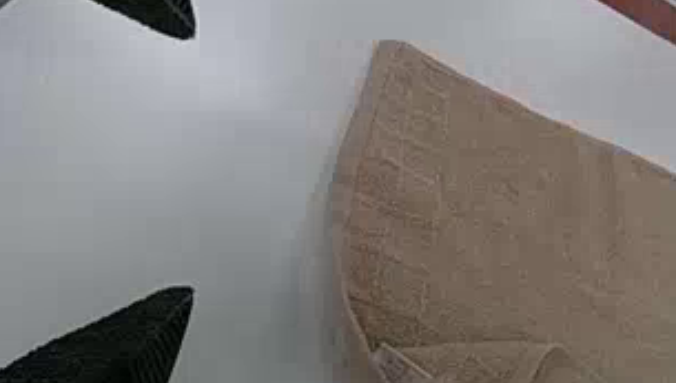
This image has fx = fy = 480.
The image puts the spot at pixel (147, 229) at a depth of 25.0 cm.
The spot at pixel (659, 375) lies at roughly 30.1 cm from the camera.
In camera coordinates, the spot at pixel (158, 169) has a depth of 26.6 cm.
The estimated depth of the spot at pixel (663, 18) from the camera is 257.4 cm.
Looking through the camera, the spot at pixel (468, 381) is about 25.7 cm away.
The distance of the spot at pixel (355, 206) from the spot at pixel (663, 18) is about 314.4 cm.
